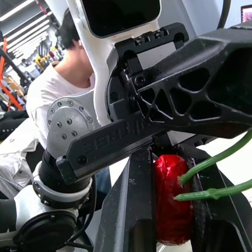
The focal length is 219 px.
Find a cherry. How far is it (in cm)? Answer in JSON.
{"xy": [172, 198], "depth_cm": 6.8}
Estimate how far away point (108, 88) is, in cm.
11.2
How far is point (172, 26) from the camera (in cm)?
11.6
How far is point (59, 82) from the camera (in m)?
0.89
